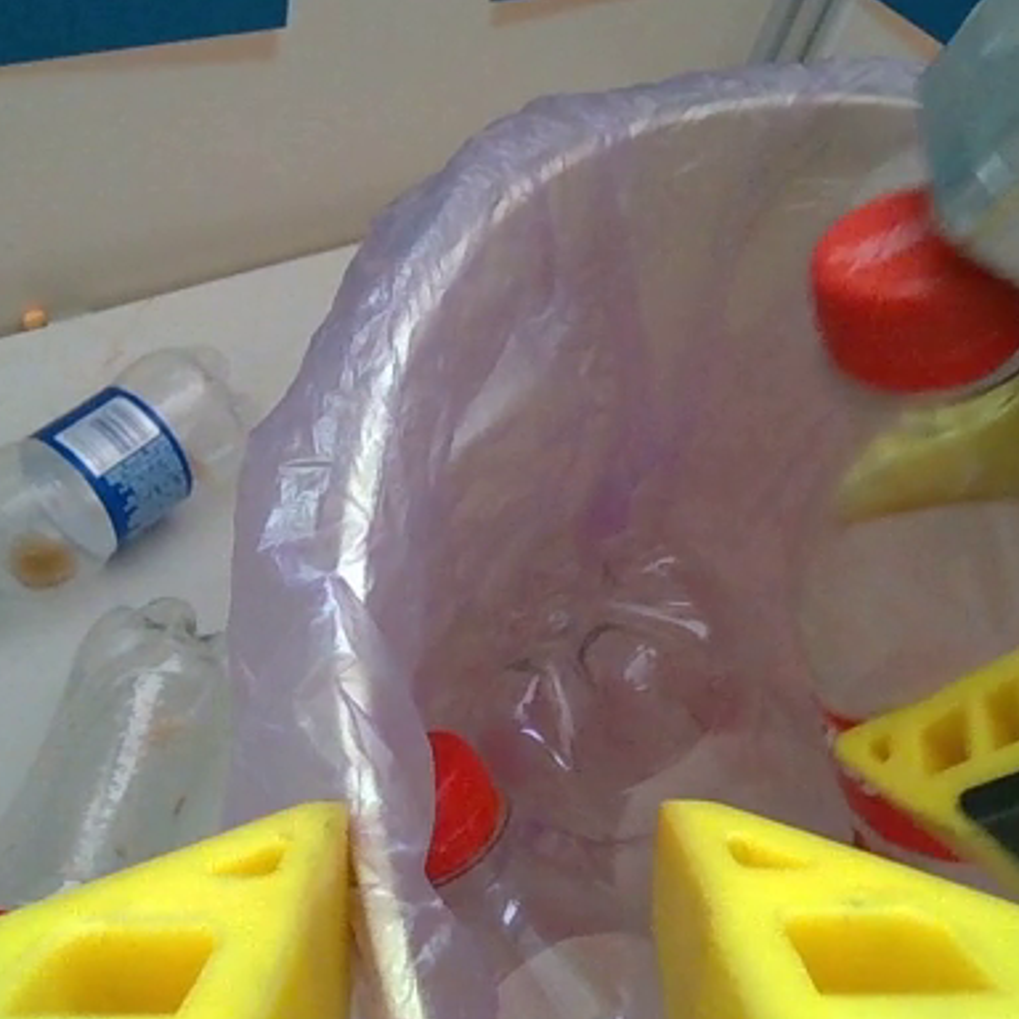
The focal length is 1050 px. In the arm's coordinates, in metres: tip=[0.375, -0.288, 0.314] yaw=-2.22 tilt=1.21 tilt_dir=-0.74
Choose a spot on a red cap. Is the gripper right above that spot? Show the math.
Red cap: pixel (914, 298)
Where the gripper would land: below the image
Gap right in the image ≈ 0.056 m
Gap up in the image ≈ 0.077 m
Image right, in the arm's axes = (cos(yaw), sin(yaw)) = (cos(-2.22), sin(-2.22)) = (-0.605, -0.797)
Image up, in the arm's axes = (-sin(yaw), cos(yaw)) = (0.797, -0.605)
Move = gap right × image right + gap up × image up = 0.056 × (-0.605, -0.797) + 0.077 × (0.797, -0.605) = (0.027, -0.091) m
Target = tip + move = (0.375, -0.288) + (0.027, -0.091) = (0.402, -0.379) m
Distance to move = √(0.027² + (-0.091)²) = 0.095 m
Lined up (within 0.02 m)? 0.095 ≥ 0.02, so no
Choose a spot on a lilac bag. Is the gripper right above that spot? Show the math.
Lilac bag: pixel (436, 364)
Where the gripper would land: below the image
Gap right in the image ≈ -0.006 m
Gap up in the image ≈ 0.079 m
Image right, in the arm's axes = (cos(yaw), sin(yaw)) = (cos(-2.22), sin(-2.22)) = (-0.605, -0.797)
Image up, in the arm's axes = (-sin(yaw), cos(yaw)) = (0.797, -0.605)
Move = gap right × image right + gap up × image up = -0.006 × (-0.605, -0.797) + 0.079 × (0.797, -0.605) = (0.067, -0.043) m
Target = tip + move = (0.375, -0.288) + (0.067, -0.043) = (0.442, -0.331) m
Distance to move = √(0.067² + (-0.043)²) = 0.080 m
Lined up (within 0.02 m)? 0.080 ≥ 0.02, so no
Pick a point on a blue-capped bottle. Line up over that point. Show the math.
Blue-capped bottle: pixel (51, 497)
Where the gripper would land: below the image
Gap right in the image ≈ -0.123 m
Gap up in the image ≈ 0.227 m
Image right, in the arm's axes = (cos(yaw), sin(yaw)) = (cos(-2.22), sin(-2.22)) = (-0.605, -0.797)
Image up, in the arm's axes = (-sin(yaw), cos(yaw)) = (0.797, -0.605)
Move = gap right × image right + gap up × image up = -0.123 × (-0.605, -0.797) + 0.227 × (0.797, -0.605) = (0.255, -0.039) m
Target = tip + move = (0.375, -0.288) + (0.255, -0.039) = (0.630, -0.327) m
Distance to move = √(0.255² + (-0.039)²) = 0.258 m
Already lined up (within 0.02 m)? 0.258 ≥ 0.02, so no
